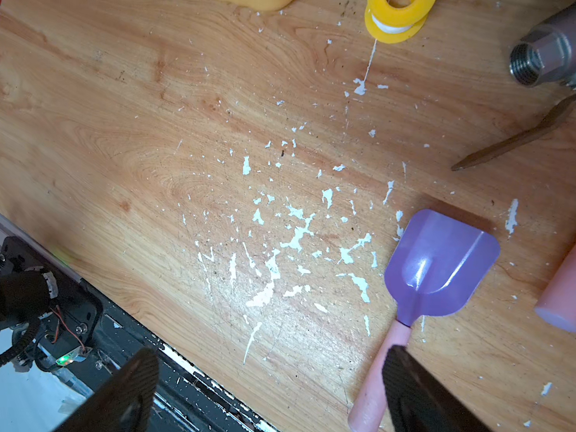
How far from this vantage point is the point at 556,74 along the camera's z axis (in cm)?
21.2

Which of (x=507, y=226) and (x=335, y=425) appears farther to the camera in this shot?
(x=335, y=425)

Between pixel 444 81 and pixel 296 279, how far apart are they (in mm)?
230

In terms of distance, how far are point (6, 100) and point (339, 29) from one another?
509mm

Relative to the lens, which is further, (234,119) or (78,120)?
(78,120)

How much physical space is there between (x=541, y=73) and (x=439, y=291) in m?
0.179

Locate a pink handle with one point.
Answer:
(375, 385)

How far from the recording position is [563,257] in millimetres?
239

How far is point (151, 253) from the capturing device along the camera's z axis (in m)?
0.324

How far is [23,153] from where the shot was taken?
0.371 m

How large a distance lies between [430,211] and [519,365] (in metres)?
0.150

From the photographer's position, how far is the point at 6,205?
14.94 inches

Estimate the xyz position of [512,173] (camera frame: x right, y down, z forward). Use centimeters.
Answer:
(19.8, -3.5, 24.5)

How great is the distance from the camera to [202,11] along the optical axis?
30.6 cm

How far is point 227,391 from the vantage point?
1.013 feet

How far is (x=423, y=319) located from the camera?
0.856ft

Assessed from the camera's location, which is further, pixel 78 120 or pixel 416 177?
pixel 78 120

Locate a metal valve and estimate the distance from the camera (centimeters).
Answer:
(571,47), 20.0 centimeters

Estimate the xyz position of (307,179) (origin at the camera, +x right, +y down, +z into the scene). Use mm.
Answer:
(20, -37, 281)
